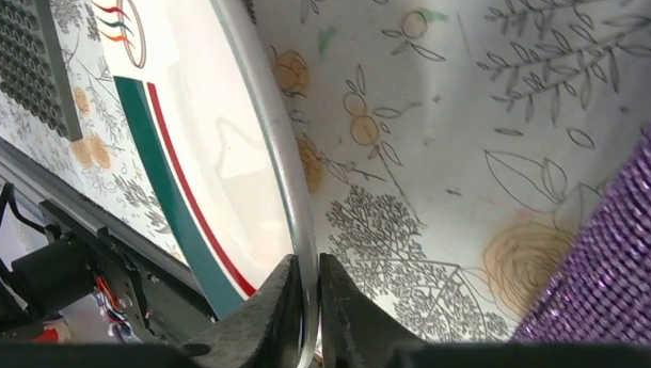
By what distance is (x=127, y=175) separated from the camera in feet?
1.079

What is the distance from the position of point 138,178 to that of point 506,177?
0.256 meters

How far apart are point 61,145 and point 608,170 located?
0.414 m

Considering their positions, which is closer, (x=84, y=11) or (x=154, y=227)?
(x=84, y=11)

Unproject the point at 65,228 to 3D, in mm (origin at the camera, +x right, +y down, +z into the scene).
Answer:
(-266, 46, 460)

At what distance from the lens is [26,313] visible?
0.390 meters

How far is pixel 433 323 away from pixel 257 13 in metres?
0.141

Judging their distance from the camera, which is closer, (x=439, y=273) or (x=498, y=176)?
(x=498, y=176)

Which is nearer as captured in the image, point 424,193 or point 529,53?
point 529,53

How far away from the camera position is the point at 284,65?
7.23 inches

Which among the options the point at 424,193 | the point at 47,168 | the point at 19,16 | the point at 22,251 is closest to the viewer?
the point at 424,193

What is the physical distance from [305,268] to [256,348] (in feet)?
0.181

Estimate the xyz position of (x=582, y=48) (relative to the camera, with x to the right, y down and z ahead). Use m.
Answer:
(0.063, -0.033, 0.116)

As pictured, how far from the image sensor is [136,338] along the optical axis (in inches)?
18.59

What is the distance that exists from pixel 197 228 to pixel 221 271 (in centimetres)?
2.7

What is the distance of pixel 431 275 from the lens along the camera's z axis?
0.175m

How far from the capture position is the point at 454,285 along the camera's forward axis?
0.557 feet

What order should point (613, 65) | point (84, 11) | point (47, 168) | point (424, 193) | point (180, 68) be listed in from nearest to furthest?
point (613, 65), point (424, 193), point (180, 68), point (84, 11), point (47, 168)

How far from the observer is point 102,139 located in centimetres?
33.1

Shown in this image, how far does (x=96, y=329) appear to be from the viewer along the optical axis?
593mm

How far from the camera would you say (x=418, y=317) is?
0.617 feet

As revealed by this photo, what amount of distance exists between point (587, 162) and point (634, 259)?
0.129 ft

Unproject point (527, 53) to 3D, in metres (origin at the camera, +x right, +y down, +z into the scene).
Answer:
(0.053, -0.034, 0.124)
